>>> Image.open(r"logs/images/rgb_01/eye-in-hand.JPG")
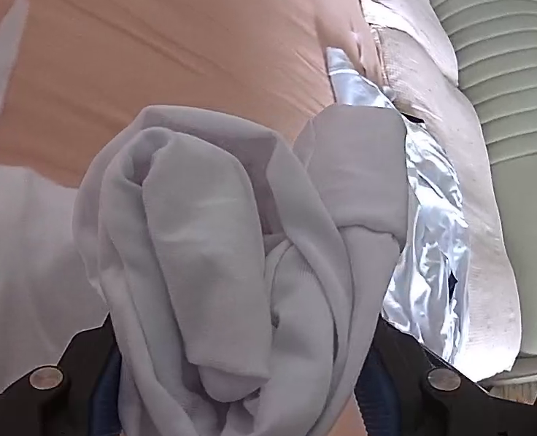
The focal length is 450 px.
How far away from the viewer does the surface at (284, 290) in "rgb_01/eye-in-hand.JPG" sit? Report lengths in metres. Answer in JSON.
{"value_m": 0.087}

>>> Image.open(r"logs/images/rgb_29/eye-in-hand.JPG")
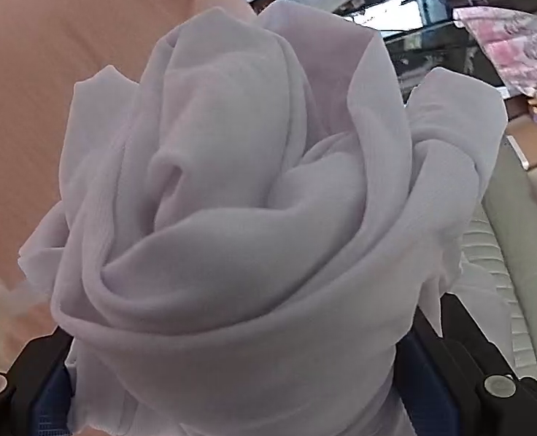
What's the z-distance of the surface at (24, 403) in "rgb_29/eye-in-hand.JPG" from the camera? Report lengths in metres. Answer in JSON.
{"value_m": 0.071}

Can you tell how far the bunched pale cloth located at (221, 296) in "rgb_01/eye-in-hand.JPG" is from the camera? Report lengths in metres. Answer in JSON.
{"value_m": 0.081}

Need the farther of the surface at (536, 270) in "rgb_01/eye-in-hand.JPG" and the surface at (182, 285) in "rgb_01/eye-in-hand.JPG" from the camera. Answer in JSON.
{"value": "surface at (536, 270) in \"rgb_01/eye-in-hand.JPG\""}

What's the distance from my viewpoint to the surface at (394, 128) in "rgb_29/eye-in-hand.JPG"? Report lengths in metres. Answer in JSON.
{"value_m": 0.085}

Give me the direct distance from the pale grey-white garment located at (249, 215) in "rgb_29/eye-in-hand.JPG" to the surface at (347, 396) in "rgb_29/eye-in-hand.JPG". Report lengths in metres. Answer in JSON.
{"value_m": 0.043}

